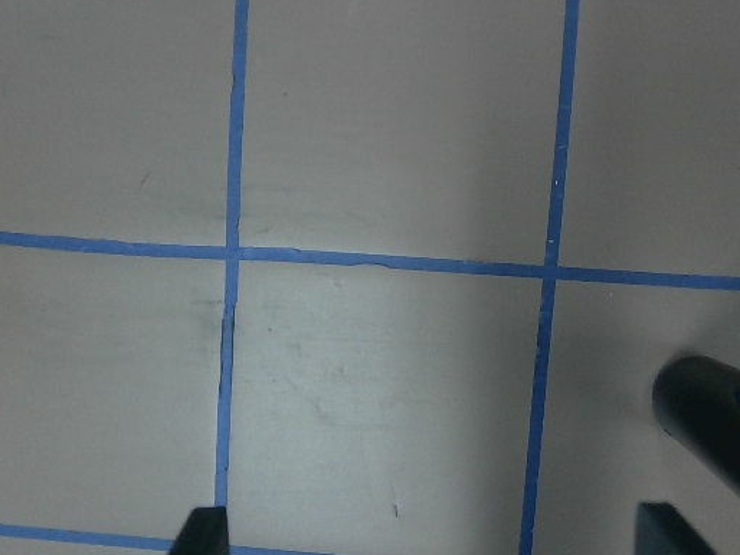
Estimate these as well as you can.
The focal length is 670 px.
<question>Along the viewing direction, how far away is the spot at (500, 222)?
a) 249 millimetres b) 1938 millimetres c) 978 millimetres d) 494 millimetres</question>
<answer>d</answer>
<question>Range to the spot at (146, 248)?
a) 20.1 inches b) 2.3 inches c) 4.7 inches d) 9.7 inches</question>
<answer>a</answer>
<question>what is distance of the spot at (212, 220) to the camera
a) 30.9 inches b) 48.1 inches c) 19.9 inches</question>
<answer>c</answer>
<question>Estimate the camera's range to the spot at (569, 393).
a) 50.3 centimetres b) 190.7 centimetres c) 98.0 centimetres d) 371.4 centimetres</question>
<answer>a</answer>
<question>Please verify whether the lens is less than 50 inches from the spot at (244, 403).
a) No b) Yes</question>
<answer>b</answer>
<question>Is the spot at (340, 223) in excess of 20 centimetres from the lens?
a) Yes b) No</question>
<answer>a</answer>
